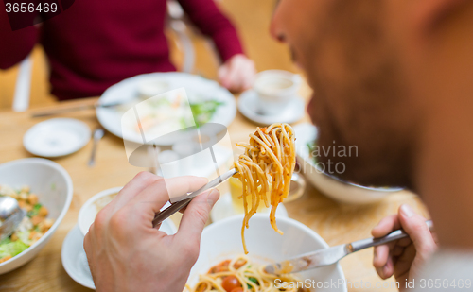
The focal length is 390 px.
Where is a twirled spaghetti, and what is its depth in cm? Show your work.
Pixel: (266, 170)
Opposite edges: (247, 252), (277, 123)
Apparent size = √((277 − 247)² + (252 − 123)²) = 132 px
Physical size ≈ 14.0 cm
Distance = focal length × physical size / apparent size = 390 × 14.0 / 132 = 41.4 cm
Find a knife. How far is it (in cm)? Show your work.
Pixel: (331, 254)
Opposite edges: (267, 271), (431, 224)
Apparent size = √((431 − 267)² + (271 − 224)²) = 171 px
Physical size ≈ 20.5 cm
Distance = focal length × physical size / apparent size = 390 × 20.5 / 171 = 46.8 cm
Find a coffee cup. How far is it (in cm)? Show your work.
Pixel: (275, 90)
Opposite edges: (255, 111), (292, 73)
Apparent size = √((292 − 255)² + (111 − 73)²) = 53 px
Physical size ≈ 10.4 cm
Distance = focal length × physical size / apparent size = 390 × 10.4 / 53 = 76.5 cm
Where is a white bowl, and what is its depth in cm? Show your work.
Pixel: (264, 248)
Opposite edges: (201, 238), (340, 266)
Apparent size = √((340 − 201)² + (266 − 238)²) = 142 px
Physical size ≈ 18.0 cm
Distance = focal length × physical size / apparent size = 390 × 18.0 / 142 = 49.4 cm
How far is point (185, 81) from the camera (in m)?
0.856
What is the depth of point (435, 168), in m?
0.248
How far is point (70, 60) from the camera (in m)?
0.843
